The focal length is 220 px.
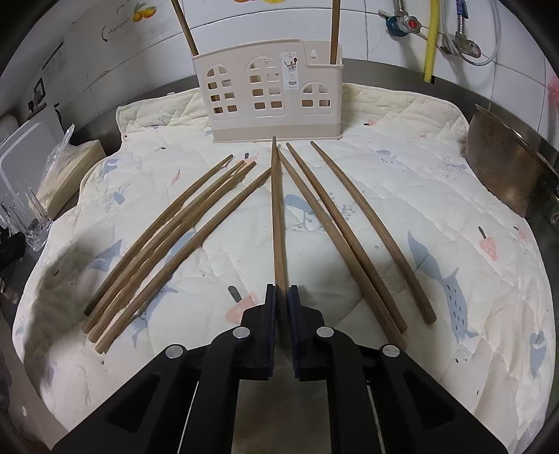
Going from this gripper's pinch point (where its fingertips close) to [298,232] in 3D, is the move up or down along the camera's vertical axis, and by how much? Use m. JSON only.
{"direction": "up", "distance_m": 0.041}

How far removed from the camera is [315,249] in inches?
5.86

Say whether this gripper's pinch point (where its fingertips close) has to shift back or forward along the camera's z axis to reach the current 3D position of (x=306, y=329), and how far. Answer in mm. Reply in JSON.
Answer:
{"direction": "back", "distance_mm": 45}

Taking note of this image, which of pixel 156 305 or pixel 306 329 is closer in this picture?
pixel 306 329

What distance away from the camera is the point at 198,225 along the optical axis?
0.581 feet

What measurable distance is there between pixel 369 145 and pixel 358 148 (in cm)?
2.1

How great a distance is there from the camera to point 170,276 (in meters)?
0.14

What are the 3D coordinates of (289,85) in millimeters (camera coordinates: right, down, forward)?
(13, -186, 214)

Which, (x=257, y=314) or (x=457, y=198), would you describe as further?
(x=457, y=198)

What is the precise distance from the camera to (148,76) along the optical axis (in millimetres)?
305

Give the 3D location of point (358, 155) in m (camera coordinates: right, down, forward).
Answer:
(0.095, -0.098, 0.232)

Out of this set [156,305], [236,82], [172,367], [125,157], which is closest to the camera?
[172,367]

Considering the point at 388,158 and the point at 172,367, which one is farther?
the point at 388,158

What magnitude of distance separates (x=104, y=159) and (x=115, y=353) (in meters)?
0.41

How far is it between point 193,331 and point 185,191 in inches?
5.93

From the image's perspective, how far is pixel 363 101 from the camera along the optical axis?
11.69 inches

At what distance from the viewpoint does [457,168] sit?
0.689 ft

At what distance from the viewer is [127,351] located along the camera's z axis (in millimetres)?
106

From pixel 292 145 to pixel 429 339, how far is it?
0.25m

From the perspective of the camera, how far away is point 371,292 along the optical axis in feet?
0.39

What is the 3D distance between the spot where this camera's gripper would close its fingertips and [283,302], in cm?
0.6

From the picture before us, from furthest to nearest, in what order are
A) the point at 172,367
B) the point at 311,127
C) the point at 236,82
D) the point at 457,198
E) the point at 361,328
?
the point at 311,127
the point at 236,82
the point at 457,198
the point at 361,328
the point at 172,367

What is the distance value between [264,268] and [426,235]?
13.0cm

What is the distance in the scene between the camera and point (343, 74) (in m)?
0.28

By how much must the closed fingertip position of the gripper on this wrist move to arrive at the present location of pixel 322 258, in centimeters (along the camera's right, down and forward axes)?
(2.8, -2.2, 1.4)

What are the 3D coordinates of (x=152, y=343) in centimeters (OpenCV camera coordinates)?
(-8.2, 6.9, 11.0)

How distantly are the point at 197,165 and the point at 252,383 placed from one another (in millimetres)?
252
